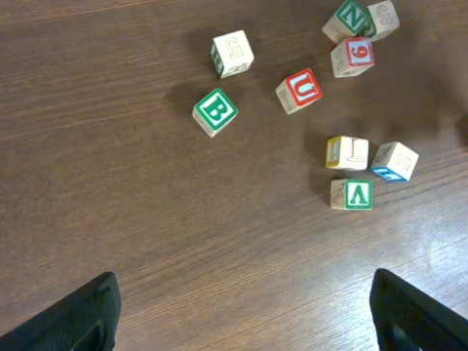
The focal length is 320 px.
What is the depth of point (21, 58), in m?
0.281
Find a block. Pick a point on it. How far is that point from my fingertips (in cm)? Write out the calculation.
Where the fingertips would meet: pixel (244, 288), depth ≈ 9.5 cm
Block: pixel (232, 54), depth ≈ 29.2 cm
Forward = object depth - fingertip depth = 29.2 - 9.5 = 19.7 cm
Right of the fingertips ≈ -1.3 cm
Down from the fingertips ≈ -14.7 cm
Straight-line distance = √(forward² + right² + down²) = √(19.7² + (-1.3)² + (-14.7)²) = 24.6 cm
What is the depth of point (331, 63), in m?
0.349
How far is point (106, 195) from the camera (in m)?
0.289
